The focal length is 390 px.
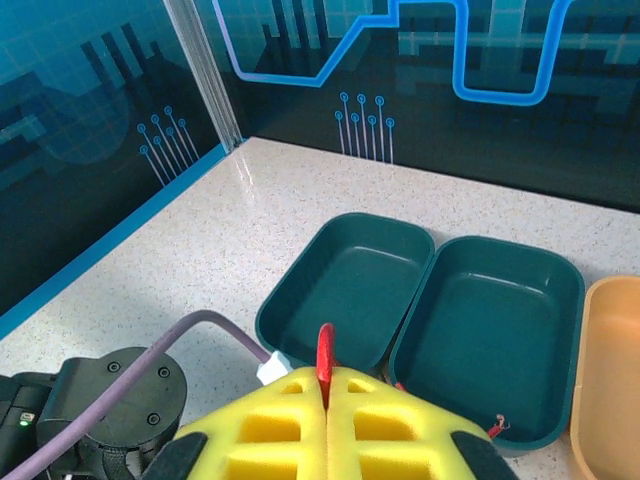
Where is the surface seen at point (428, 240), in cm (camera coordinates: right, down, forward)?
(14.0, -0.5, 51.2)

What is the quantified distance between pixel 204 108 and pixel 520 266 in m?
0.746

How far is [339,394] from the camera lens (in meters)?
0.076

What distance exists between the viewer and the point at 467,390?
427 millimetres

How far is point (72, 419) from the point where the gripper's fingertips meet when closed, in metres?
0.168

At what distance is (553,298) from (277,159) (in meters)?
0.585

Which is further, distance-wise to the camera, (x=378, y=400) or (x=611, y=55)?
(x=611, y=55)

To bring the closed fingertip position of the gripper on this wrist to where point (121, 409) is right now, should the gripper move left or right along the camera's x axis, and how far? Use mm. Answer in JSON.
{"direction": "left", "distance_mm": 106}

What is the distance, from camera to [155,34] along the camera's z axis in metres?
0.759

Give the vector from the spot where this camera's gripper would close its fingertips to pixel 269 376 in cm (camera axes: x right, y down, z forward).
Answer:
(-3.8, 5.8, 18.0)

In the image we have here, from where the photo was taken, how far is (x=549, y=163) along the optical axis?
1.944ft

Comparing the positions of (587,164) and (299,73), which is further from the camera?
(299,73)

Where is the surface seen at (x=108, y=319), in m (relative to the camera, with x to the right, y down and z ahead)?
(-0.332, 0.118, 0.606)

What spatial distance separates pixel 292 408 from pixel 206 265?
61.0cm

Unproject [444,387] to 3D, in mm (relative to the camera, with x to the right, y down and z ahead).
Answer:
(137, 160, 434)

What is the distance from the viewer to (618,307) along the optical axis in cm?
44.1

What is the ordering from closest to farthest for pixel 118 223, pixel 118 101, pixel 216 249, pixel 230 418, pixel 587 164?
pixel 230 418 < pixel 587 164 < pixel 216 249 < pixel 118 101 < pixel 118 223

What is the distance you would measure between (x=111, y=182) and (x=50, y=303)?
25.3cm

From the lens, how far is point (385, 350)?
414 millimetres

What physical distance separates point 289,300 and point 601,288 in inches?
14.34

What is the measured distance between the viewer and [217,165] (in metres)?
0.875

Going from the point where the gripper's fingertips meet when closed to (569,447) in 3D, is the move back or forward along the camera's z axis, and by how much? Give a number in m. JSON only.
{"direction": "forward", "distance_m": 0.231}

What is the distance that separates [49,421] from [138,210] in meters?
0.705

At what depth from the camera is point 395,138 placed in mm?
720

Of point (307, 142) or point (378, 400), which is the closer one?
point (378, 400)

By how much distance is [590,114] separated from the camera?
0.521 metres

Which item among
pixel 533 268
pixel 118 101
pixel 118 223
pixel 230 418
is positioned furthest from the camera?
pixel 118 223
